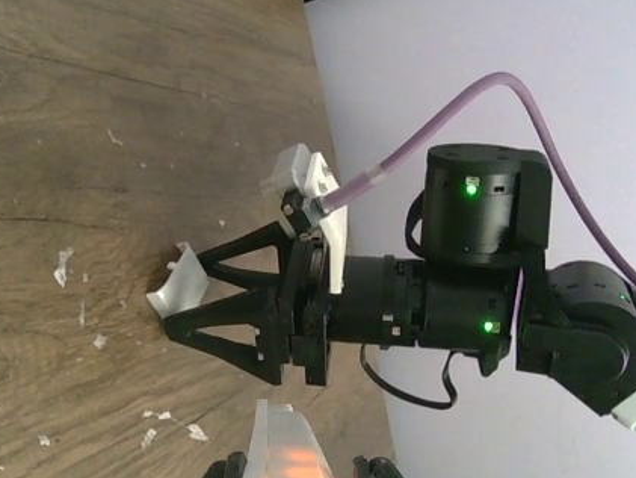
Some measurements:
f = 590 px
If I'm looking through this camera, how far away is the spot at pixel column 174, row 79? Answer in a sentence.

The spot at pixel column 174, row 79 is at a depth of 45.1 cm.

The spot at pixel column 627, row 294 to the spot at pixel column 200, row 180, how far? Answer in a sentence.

Measured in 3D, the distance from the spot at pixel column 627, row 294 to the spot at pixel column 200, row 180 is 30.3 cm.

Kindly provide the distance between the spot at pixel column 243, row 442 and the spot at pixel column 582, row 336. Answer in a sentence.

Measured in 3D, the distance from the spot at pixel column 243, row 442 to the spot at pixel column 582, row 336 is 25.0 cm.

